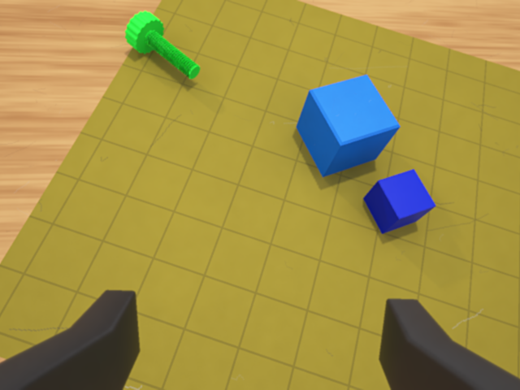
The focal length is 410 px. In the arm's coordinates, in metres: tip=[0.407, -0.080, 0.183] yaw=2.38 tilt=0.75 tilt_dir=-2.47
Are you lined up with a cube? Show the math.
Cube: pixel (398, 201)
Where the gripper would land if lowered straight down: (226, 362)
Offset right in the image ≈ 0.101 m
Offset up in the image ≈ 0.097 m
Image right, in the arm's axes = (cos(yaw), sin(yaw)) = (cos(2.38), sin(2.38)) = (-0.724, 0.690)
Image up, in the arm's axes = (-sin(yaw), cos(yaw)) = (-0.690, -0.724)
Move = offset right * image right + offset up * image up = 0.101 * (-0.724, 0.690) + 0.097 * (-0.690, -0.724) = (-0.140, -0.001) m
Target = tip + move = (0.407, -0.080) + (-0.140, -0.001) = (0.267, -0.081) m
Distance to move = sqrt((-0.140)^2 + (-0.001)^2) = 0.140 m
Lined up (within 0.02 m)? 0.140 >= 0.02, so no
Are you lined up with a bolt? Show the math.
Bolt: pixel (150, 38)
Where the gripper would land if lowered straight down: (226, 362)
Offset right in the image ≈ -0.070 m
Offset up in the image ≈ 0.220 m
Image right, in the arm's axes = (cos(yaw), sin(yaw)) = (cos(2.38), sin(2.38)) = (-0.724, 0.690)
Image up, in the arm's axes = (-sin(yaw), cos(yaw)) = (-0.690, -0.724)
Move = offset right * image right + offset up * image up = -0.070 * (-0.724, 0.690) + 0.220 * (-0.690, -0.724) = (-0.101, -0.208) m
Target = tip + move = (0.407, -0.080) + (-0.101, -0.208) = (0.306, -0.288) m
Distance to move = sqrt((-0.101)^2 + (-0.208)^2) = 0.231 m
Lined up (within 0.02 m)? 0.231 >= 0.02, so no
